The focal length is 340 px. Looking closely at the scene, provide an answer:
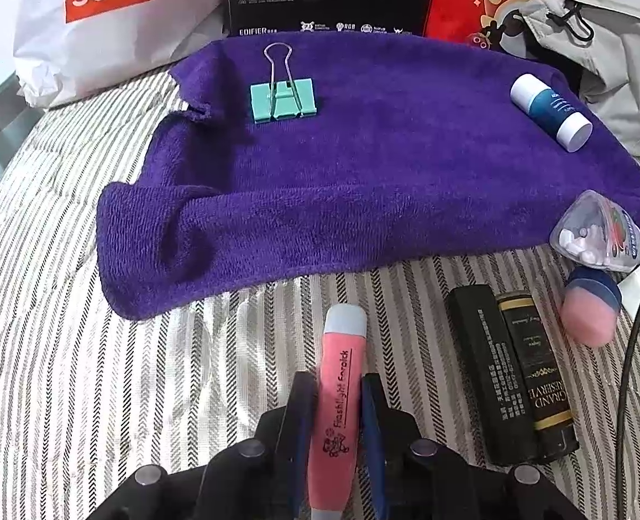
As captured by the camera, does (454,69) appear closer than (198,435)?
No

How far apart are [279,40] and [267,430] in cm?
27.9

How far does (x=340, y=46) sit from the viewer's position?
0.814ft

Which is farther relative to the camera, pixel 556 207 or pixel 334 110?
pixel 334 110

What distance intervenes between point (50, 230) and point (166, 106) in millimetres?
138

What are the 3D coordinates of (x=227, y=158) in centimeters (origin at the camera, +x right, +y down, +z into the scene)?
(-5.2, -5.8, 18.2)

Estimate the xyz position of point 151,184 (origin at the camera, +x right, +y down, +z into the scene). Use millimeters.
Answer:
(-72, -34, 132)

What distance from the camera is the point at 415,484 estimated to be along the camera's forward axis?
0.063 m

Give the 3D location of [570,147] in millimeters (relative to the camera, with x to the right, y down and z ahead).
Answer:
(206, -102, 215)

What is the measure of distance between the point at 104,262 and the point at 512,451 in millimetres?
176

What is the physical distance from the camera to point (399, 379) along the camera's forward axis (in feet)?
0.410

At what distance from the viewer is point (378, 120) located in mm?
216

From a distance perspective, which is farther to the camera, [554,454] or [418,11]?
[418,11]

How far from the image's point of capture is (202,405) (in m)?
0.117

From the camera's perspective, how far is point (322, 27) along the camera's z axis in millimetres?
306

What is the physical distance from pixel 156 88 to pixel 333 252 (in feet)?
0.850

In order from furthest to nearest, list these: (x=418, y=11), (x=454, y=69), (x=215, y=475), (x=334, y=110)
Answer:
(x=418, y=11) > (x=454, y=69) > (x=334, y=110) > (x=215, y=475)

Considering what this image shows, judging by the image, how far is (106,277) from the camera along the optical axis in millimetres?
120

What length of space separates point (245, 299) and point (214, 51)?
20.5 centimetres

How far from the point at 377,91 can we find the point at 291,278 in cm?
17.8

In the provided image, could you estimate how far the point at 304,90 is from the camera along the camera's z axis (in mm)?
209

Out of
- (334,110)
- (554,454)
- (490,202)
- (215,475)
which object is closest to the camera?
(215,475)

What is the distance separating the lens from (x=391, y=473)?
2.56 inches
